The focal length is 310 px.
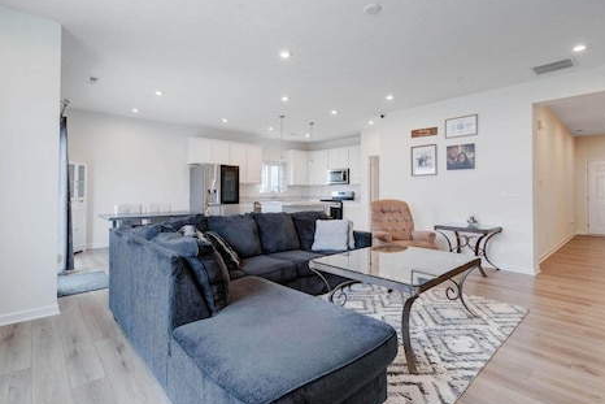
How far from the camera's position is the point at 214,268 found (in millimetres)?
1747

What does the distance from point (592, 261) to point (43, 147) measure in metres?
7.54

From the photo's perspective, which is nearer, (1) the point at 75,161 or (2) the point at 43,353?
(2) the point at 43,353

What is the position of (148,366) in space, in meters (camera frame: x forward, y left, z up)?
(1.96, 1.01, -1.06)

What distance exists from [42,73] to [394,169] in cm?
520

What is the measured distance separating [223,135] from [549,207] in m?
6.72

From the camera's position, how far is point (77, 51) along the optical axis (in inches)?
122

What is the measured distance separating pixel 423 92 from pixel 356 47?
6.54 feet

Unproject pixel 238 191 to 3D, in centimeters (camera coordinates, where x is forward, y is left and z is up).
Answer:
(704, 154, 26)

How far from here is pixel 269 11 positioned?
2494 millimetres

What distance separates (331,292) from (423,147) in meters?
3.53

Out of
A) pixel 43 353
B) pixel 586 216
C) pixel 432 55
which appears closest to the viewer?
pixel 43 353

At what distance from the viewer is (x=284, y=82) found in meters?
4.20

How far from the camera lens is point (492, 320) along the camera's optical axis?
289cm

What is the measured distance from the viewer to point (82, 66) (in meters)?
3.50

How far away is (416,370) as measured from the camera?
6.78 feet

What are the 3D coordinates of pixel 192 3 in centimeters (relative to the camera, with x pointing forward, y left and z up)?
(234, 90, 161)

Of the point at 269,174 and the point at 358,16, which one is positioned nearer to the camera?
the point at 358,16

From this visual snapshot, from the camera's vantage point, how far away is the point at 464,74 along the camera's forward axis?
405 cm

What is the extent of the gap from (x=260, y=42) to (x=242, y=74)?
92 centimetres

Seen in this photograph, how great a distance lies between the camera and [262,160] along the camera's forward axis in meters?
8.57

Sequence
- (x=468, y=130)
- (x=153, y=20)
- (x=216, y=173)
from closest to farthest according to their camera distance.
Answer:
(x=153, y=20), (x=468, y=130), (x=216, y=173)

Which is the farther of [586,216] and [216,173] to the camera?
[586,216]
